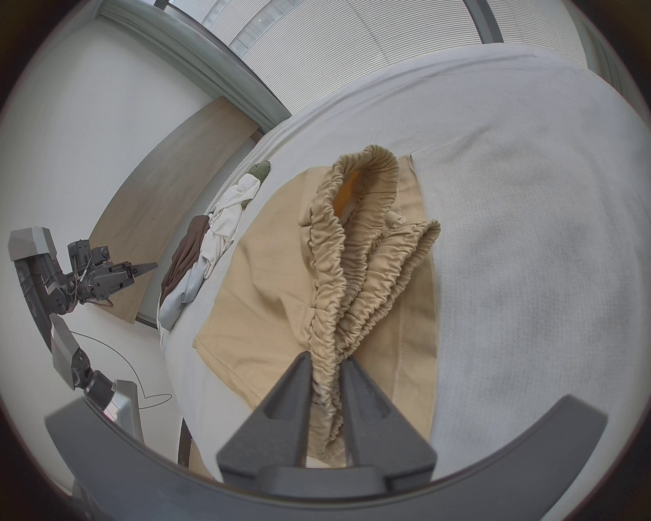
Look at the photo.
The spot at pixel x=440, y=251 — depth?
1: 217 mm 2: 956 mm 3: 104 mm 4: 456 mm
3
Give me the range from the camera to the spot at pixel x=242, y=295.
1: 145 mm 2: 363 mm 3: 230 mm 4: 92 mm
1
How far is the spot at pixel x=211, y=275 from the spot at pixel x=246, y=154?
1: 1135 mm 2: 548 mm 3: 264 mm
1
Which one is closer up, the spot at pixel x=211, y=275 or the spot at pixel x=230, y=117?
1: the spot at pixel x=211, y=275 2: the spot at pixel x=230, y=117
1
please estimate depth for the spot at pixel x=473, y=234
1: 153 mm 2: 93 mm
2
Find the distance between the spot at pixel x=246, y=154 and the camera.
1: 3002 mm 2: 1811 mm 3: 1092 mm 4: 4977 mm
3
